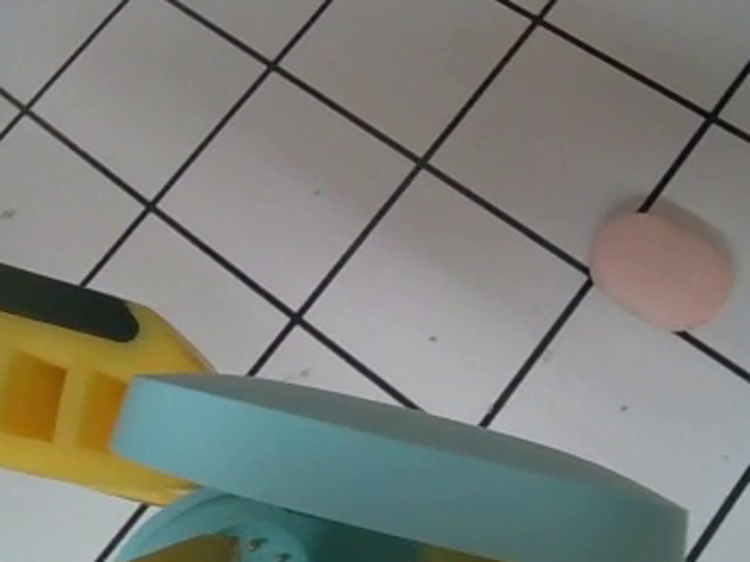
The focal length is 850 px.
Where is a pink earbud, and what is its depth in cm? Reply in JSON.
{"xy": [662, 268], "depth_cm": 37.1}
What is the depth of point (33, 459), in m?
0.110
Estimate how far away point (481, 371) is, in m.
0.390
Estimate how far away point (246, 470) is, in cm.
7.4
